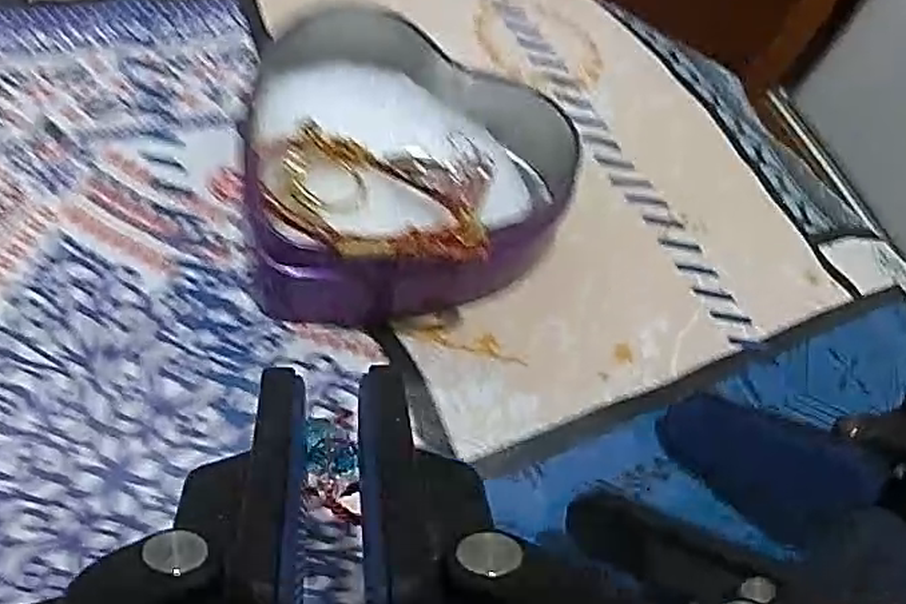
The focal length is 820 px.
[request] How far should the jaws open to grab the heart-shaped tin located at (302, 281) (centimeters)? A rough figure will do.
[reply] around 10 centimeters
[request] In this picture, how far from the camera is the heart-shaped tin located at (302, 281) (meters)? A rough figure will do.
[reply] around 0.21 meters
